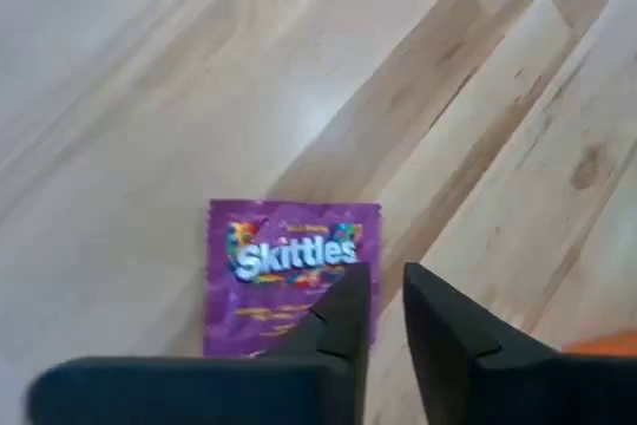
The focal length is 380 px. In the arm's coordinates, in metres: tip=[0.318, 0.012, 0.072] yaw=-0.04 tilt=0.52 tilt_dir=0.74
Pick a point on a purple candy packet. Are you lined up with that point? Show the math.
Purple candy packet: at (286, 272)
Where the gripper would land: (314, 256)
Gap right in the picture ~ -0.014 m
Gap up in the picture ~ -0.007 m
Picture right, in the arm's axes = (cos(yaw), sin(yaw)) = (cos(-0.04), sin(-0.04)) = (0.999, -0.040)
Picture up, in the arm's axes = (-sin(yaw), cos(yaw)) = (0.040, 0.999)
Move = gap right * picture right + gap up * picture up = -0.014 * (0.999, -0.040) + (-0.007) * (0.040, 0.999) = (-0.014, -0.006) m
Goal = tip + move = (0.318, 0.012) + (-0.014, -0.006) = (0.304, 0.006) m
Distance to move = sqrt((-0.014)**2 + (-0.006)**2) = 0.015 m
Lined up (within 0.02 m)? 0.015 < 0.02, so yes
